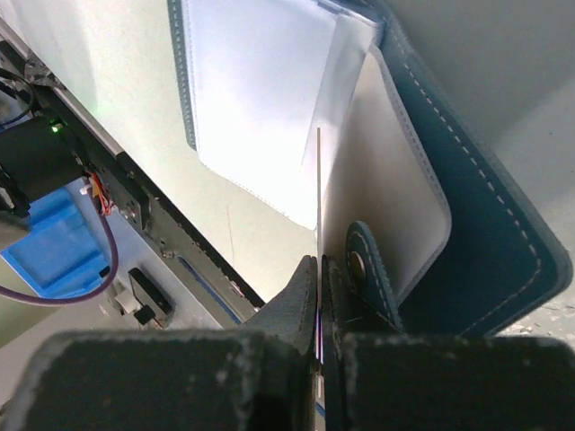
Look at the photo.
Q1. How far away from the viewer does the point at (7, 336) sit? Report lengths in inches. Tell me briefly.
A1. Close to 71.3 inches.

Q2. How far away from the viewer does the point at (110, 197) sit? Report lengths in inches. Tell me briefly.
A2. Close to 15.6 inches.

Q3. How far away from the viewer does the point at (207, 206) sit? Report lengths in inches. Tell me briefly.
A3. Close to 10.6 inches.

